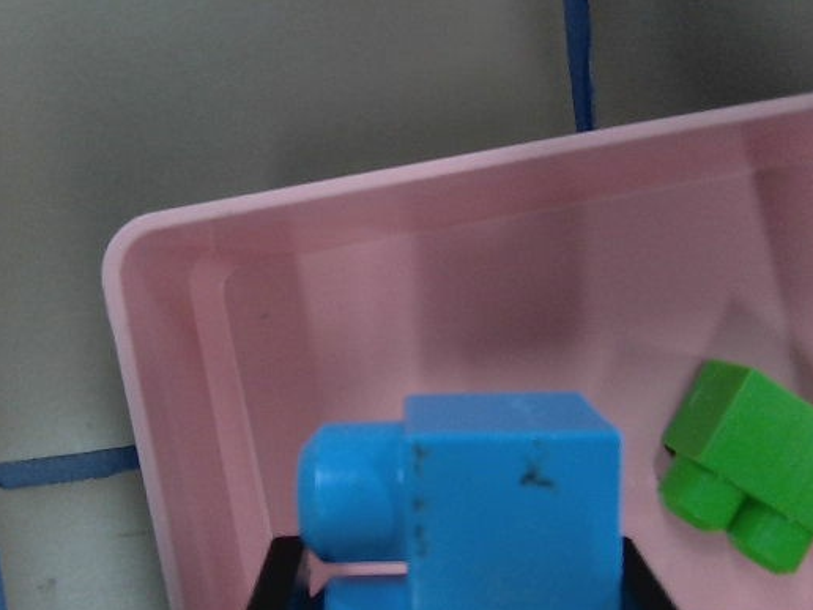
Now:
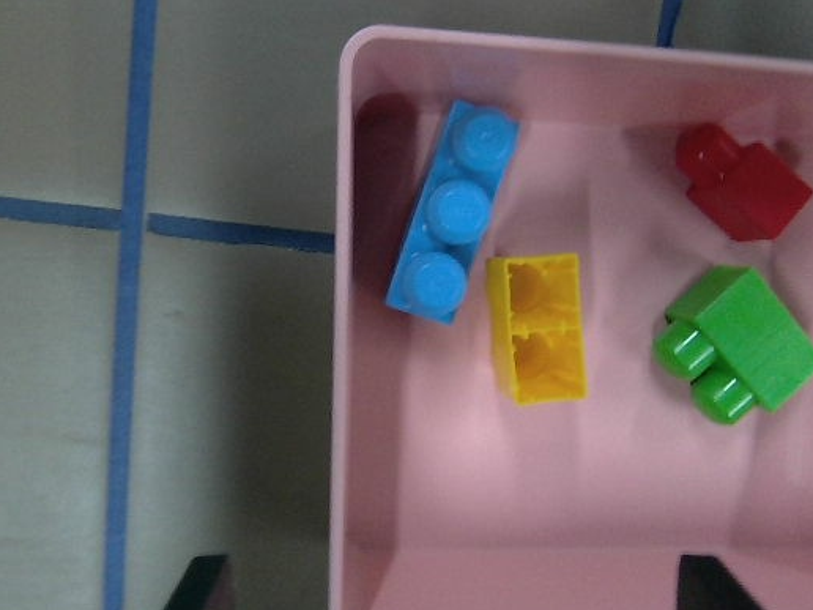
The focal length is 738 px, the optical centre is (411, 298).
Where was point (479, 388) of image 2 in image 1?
hidden
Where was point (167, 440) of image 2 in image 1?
out of view
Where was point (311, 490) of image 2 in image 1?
out of view
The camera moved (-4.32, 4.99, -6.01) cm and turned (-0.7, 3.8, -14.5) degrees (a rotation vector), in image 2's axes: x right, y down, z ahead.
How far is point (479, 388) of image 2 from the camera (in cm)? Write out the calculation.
Match in image 1: hidden, so can't triangulate
Depth by eye ≈ 36.3 cm
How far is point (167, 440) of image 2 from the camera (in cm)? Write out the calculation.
Match in image 1: out of view, so can't triangulate
Depth by eye ≈ 35.1 cm
